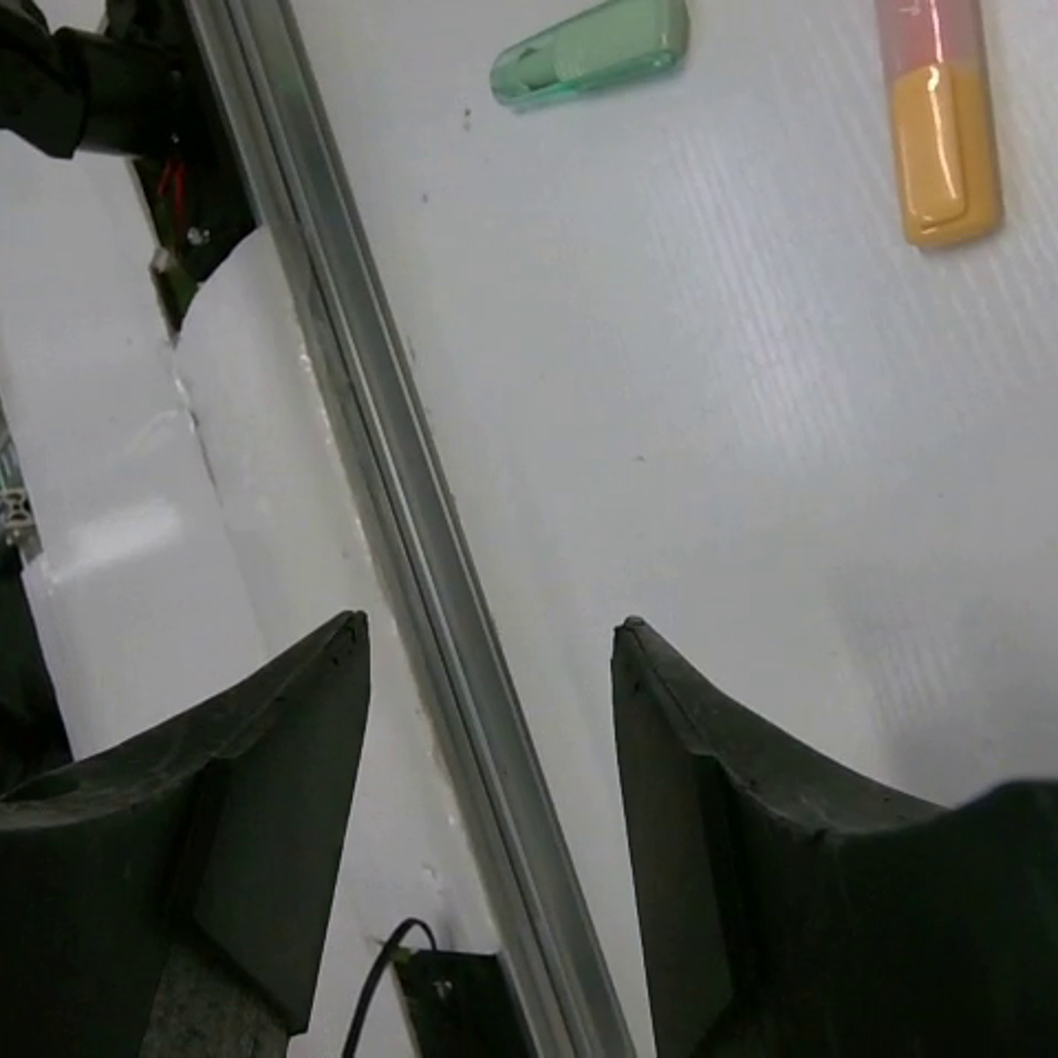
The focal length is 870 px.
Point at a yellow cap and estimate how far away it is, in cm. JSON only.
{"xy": [951, 188], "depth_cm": 23.0}
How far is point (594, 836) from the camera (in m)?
0.382
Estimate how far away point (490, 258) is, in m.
0.368
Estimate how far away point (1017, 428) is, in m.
0.241
